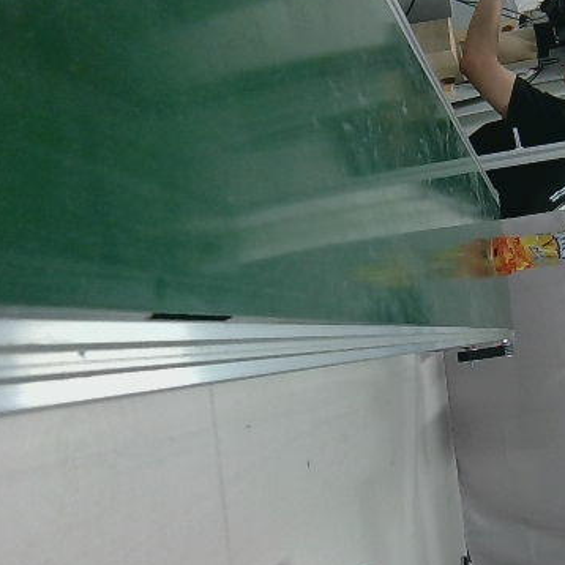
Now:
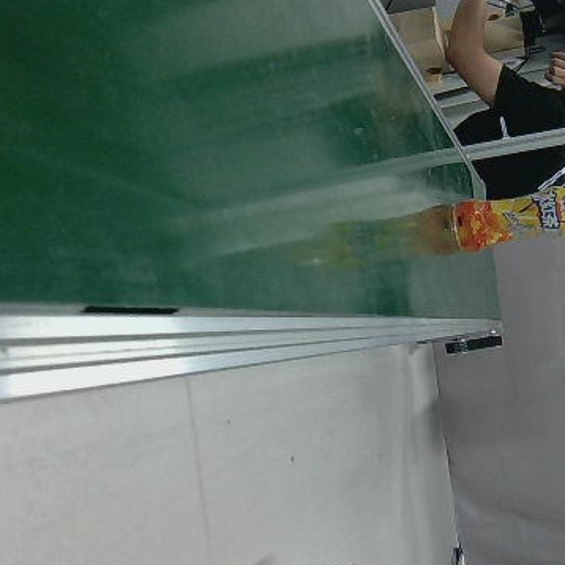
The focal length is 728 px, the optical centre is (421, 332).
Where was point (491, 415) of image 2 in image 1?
[501, 424]
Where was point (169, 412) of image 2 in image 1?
[192, 416]
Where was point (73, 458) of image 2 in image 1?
[101, 460]
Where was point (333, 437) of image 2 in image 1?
[347, 444]
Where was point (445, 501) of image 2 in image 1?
[454, 509]
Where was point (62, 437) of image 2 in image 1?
[91, 439]
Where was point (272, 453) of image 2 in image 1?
[289, 458]
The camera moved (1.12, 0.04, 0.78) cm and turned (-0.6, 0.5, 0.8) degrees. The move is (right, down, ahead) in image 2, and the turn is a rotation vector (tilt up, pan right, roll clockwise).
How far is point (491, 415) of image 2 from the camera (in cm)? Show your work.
In image 1: (501, 424)
Lens distortion: small
With the camera's turn undone = (501, 424) rotated by (0.6, -0.5, -0.8) degrees = (496, 415)
Parallax in x = 496 - 491 = 5 px, too small to triangulate
Depth by eye ≈ 174.7 cm
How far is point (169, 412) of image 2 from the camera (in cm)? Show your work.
In image 1: (192, 416)
Lens distortion: small
With the camera's turn undone = (192, 416) rotated by (0.6, -0.5, -0.8) degrees = (186, 412)
Parallax in x = 186 - 169 = 17 px
Pixels from centre = 186 - 421 = -235 px
Depth = (focal length × move right - pixels from centre × move ahead) / parallax = (728 × 1.12 - (-235) × 0.78) / 17 = (815.36 - (-183.3)) / 17 = 998.66 / 17 = 58.7 cm
